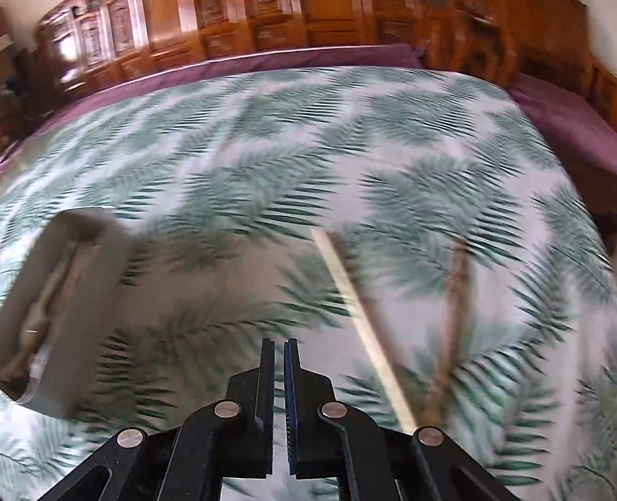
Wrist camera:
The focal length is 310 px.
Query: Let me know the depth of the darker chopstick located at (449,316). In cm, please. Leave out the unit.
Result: 21.8
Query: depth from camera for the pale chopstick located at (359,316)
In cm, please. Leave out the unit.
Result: 22.3
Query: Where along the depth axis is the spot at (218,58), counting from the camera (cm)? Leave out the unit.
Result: 105.3
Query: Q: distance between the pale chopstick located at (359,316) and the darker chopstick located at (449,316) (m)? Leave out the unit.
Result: 0.072
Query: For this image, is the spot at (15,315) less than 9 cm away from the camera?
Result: no
